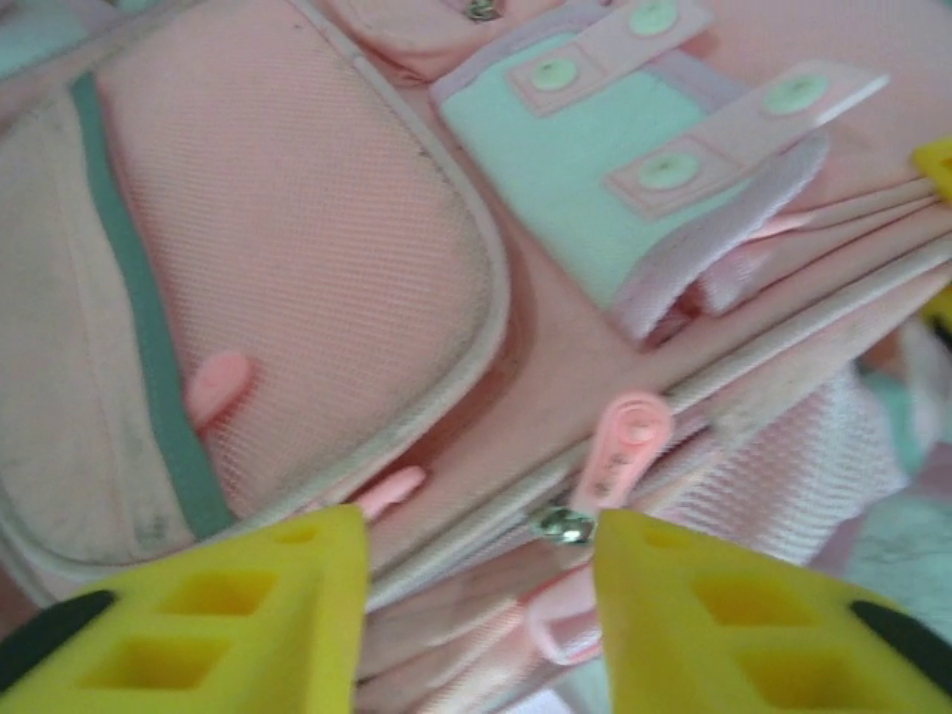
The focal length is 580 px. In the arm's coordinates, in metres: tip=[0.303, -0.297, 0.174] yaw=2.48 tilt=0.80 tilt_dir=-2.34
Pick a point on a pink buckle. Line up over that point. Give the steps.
Pink buckle: at (699, 164)
Where the gripper would land: (464, 531)
Gap right in the picture ≈ 0.053 m
Gap up in the picture ≈ 0.085 m
Picture right, in the arm's axes = (cos(yaw), sin(yaw)) = (cos(2.48), sin(2.48)) = (-0.789, 0.614)
Picture up, in the arm's axes = (-sin(yaw), cos(yaw)) = (-0.614, -0.789)
Move = gap right * picture right + gap up * picture up = 0.053 * (-0.789, 0.614) + 0.085 * (-0.614, -0.789) = (-0.094, -0.035) m
Goal = tip + move = (0.303, -0.297) + (-0.094, -0.035) = (0.209, -0.332) m
Distance to move = sqrt((-0.094)^2 + (-0.035)^2) = 0.100 m
Lined up already (within 0.02 m)? 0.100 >= 0.02, so no
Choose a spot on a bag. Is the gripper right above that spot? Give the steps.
Bag: at (272, 308)
Where the gripper would land: (464, 531)
Gap right in the picture ≈ -0.053 m
Gap up in the picture ≈ 0.059 m
Picture right, in the arm's axes = (cos(yaw), sin(yaw)) = (cos(2.48), sin(2.48)) = (-0.789, 0.614)
Picture up, in the arm's axes = (-sin(yaw), cos(yaw)) = (-0.614, -0.789)
Move = gap right * picture right + gap up * picture up = -0.053 * (-0.789, 0.614) + 0.059 * (-0.614, -0.789) = (0.006, -0.079) m
Goal = tip + move = (0.303, -0.297) + (0.006, -0.079) = (0.309, -0.376) m
Distance to move = sqrt(0.006^2 + (-0.079)^2) = 0.079 m
Lined up (within 0.02 m)? 0.079 >= 0.02, so no
